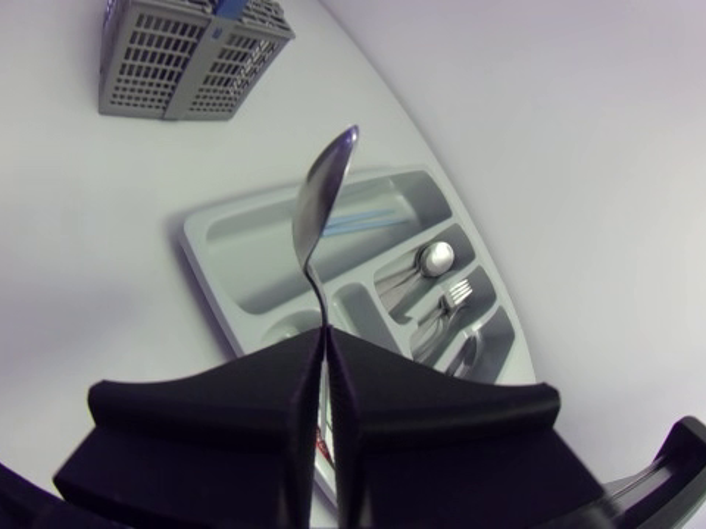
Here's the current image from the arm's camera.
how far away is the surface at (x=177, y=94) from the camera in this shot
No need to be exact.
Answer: It's 23 centimeters away.
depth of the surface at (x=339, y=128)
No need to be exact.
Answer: 45 centimeters.
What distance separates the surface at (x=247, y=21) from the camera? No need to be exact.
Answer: The depth is 20 centimeters.
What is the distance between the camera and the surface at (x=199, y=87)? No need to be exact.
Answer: Roughly 24 centimeters from the viewpoint.
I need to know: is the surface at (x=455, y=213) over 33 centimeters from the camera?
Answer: yes
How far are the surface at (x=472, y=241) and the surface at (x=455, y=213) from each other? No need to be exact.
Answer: I'd say 5 centimeters.
